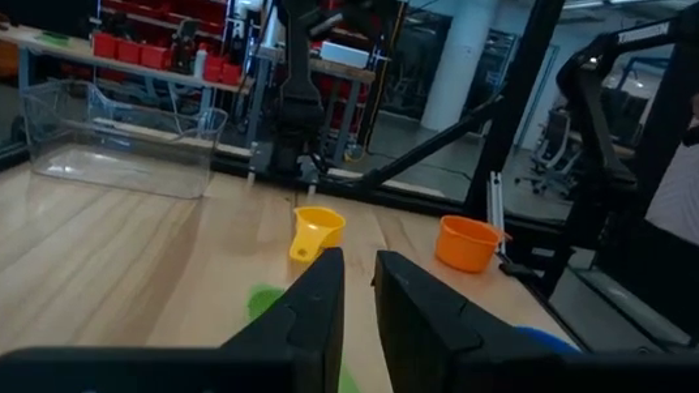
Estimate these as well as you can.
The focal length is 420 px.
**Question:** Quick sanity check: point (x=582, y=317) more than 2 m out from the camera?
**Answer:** yes

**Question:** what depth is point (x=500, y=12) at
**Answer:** 4.77 m

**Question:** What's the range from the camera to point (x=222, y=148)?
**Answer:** 0.81 m

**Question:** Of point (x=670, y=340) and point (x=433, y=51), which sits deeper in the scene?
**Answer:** point (x=433, y=51)

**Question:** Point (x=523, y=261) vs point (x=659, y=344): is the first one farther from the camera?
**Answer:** no

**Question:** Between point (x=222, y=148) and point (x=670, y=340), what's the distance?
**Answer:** 3.06 m

